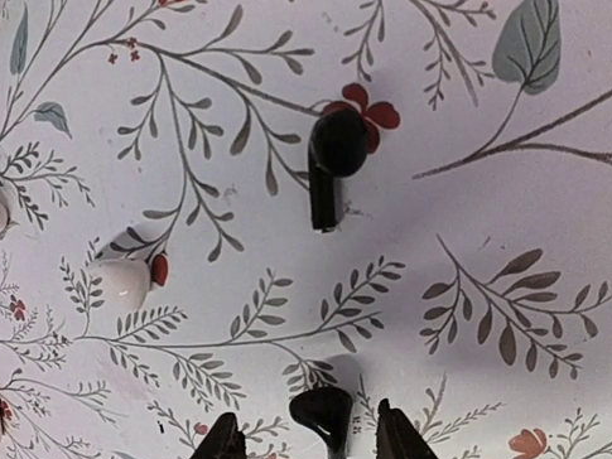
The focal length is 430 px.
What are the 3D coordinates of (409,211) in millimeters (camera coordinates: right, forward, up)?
(26, 106, 4)

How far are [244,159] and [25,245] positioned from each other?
11.9 cm

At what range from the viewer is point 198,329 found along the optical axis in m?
0.134

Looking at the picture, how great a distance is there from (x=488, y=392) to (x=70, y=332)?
0.522 ft

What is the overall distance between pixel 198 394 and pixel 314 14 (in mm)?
126

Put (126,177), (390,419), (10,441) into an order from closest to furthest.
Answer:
(390,419) < (126,177) < (10,441)

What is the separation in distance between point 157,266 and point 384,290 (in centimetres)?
7.4

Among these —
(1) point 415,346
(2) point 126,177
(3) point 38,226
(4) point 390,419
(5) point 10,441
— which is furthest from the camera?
(5) point 10,441

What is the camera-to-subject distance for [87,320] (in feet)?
0.507

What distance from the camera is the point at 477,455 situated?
0.357ft

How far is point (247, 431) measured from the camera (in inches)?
5.33

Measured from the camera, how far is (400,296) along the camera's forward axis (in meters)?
0.110

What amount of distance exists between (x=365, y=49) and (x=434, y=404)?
0.098 meters

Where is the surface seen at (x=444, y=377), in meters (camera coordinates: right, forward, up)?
(0.038, 0.109, -0.041)

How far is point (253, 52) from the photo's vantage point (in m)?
0.113

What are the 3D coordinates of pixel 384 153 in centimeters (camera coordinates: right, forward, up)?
(2.0, 10.5, 1.9)

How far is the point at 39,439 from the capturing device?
0.192 metres

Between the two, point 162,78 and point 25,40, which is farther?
point 25,40

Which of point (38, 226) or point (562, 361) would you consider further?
point (38, 226)

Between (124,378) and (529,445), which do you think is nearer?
(529,445)

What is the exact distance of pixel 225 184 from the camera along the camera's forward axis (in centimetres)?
12.2

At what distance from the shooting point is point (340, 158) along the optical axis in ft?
0.320

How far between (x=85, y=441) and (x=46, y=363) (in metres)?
0.042
